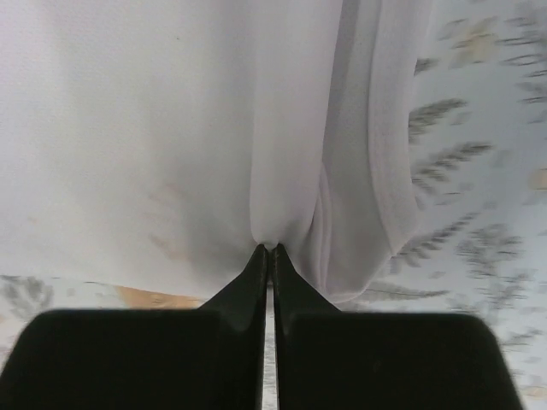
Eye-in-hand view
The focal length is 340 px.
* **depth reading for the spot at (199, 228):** 152 mm
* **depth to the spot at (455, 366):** 30 mm
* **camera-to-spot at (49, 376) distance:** 30 mm
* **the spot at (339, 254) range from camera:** 145 mm
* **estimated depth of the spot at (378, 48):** 107 mm
